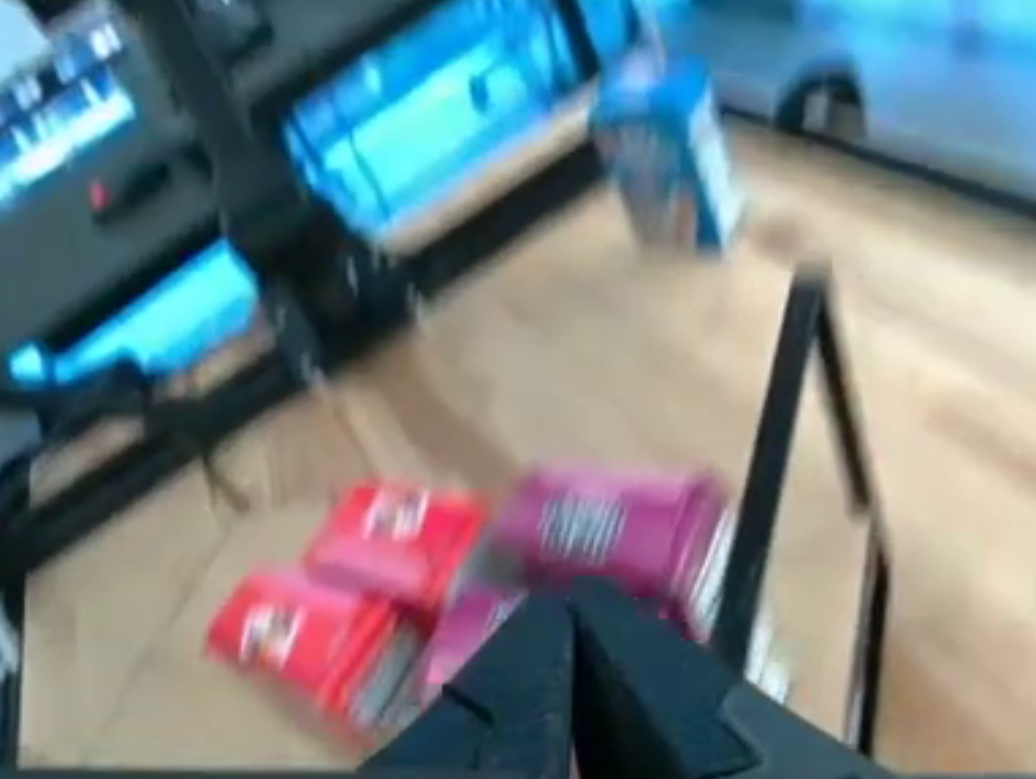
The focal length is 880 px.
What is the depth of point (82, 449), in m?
0.860
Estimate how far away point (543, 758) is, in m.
0.062
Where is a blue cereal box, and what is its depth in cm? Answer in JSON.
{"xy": [654, 115], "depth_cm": 58.6}
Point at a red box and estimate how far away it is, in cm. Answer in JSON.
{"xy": [394, 546], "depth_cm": 32.4}
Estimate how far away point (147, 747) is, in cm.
49.1
